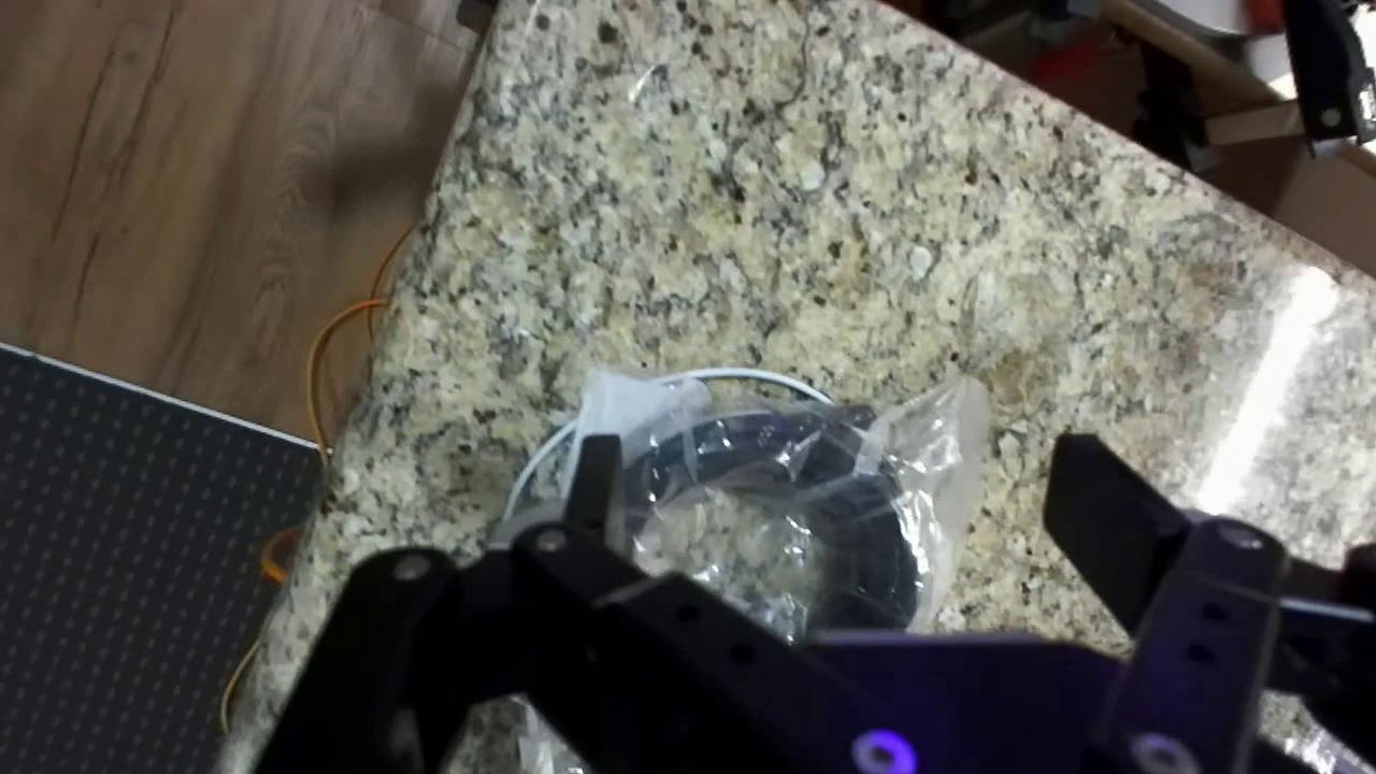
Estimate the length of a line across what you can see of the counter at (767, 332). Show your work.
Real span ~ 41.1 cm
Endpoints: (362, 389), (1333, 255)
Span in the image = sqrt((1333 - 362)**2 + (389 - 255)**2) = 980 px
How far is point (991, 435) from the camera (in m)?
0.329
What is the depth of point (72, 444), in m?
1.021
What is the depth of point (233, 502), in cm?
107.0
